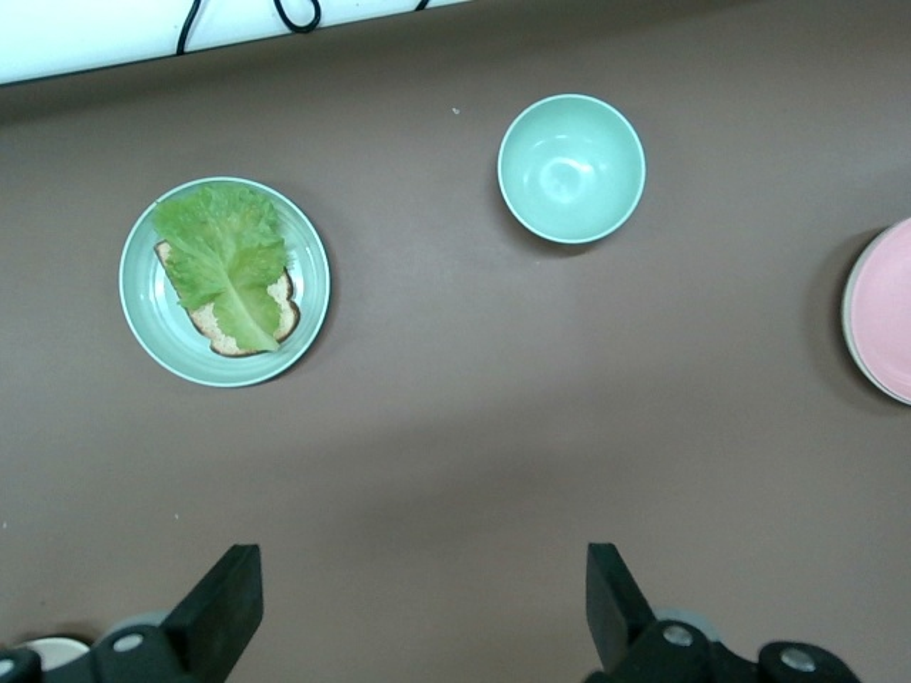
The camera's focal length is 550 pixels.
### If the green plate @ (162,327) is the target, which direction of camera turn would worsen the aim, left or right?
Right.

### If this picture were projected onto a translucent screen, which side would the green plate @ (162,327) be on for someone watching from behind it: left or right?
Right.

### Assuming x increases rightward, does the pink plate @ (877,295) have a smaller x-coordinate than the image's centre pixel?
No.

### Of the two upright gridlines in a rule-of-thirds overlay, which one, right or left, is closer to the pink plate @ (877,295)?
Right.

